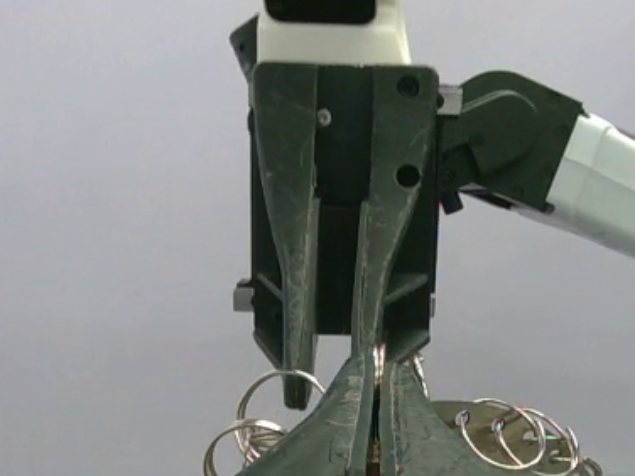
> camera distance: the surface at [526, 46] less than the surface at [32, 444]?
yep
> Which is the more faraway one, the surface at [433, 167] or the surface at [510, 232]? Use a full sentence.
When the surface at [433, 167] and the surface at [510, 232] are compared by camera distance, the farther is the surface at [510, 232].
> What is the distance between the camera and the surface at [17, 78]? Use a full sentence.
The distance from the camera to the surface at [17, 78] is 30.5 inches.
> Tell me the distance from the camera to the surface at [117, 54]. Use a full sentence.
By my estimate, the surface at [117, 54] is 29.6 inches from the camera.
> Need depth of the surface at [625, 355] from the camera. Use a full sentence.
Looking through the camera, the surface at [625, 355] is about 26.4 inches away.
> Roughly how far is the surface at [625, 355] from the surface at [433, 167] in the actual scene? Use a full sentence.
The direct distance between the surface at [625, 355] and the surface at [433, 167] works out to 21.0 inches.
